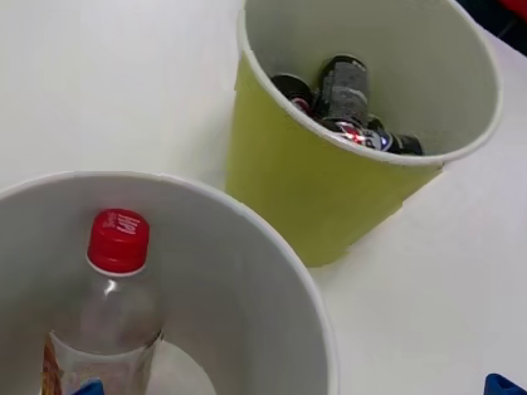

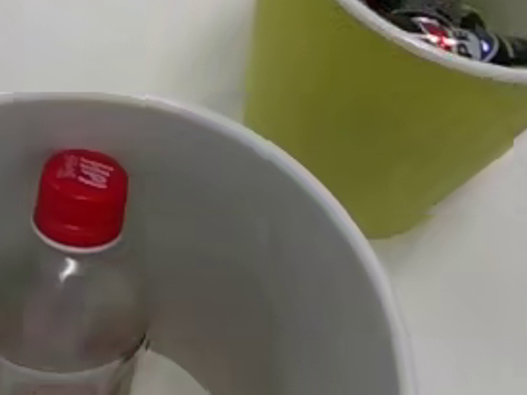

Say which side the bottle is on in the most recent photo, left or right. left
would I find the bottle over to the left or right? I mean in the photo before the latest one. left
